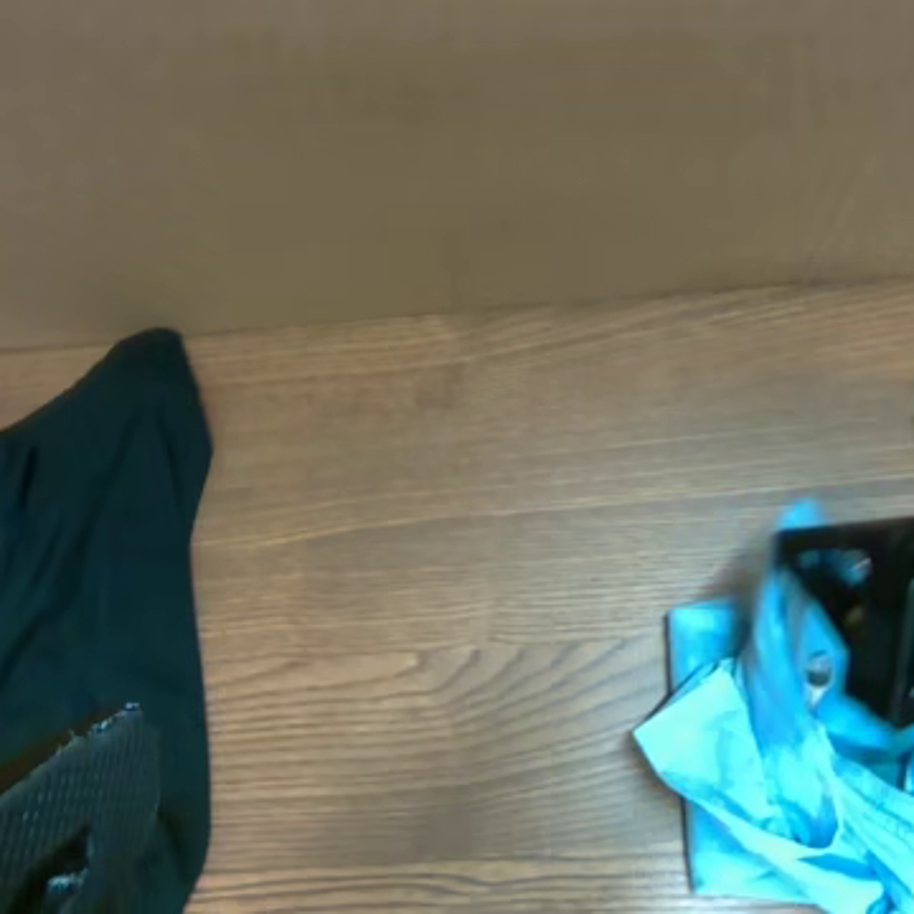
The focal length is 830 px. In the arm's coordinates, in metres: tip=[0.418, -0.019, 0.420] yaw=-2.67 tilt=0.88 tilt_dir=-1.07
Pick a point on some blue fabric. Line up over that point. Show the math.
Blue fabric: pixel (808, 785)
Going straight down, the gripper lands at: (575, 814)
Offset right in the picture ≈ 0.122 m
Offset up in the picture ≈ 0.014 m
Picture right, in the arm's axes = (cos(yaw), sin(yaw)) = (cos(-2.67), sin(-2.67)) = (-0.891, -0.454)
Picture up, in the arm's axes = (-sin(yaw), cos(yaw)) = (0.454, -0.891)
Move = offset right × picture right + offset up × picture up = 0.122 × (-0.891, -0.454) + 0.014 × (0.454, -0.891) = (-0.102, -0.068) m
Goal = tip + move = (0.418, -0.019) + (-0.102, -0.068) = (0.316, -0.087) m
Distance to move = √((-0.102)² + (-0.068)²) = 0.123 m
Lined up to begin with (within 0.02 m)? 0.123 ≥ 0.02, so no
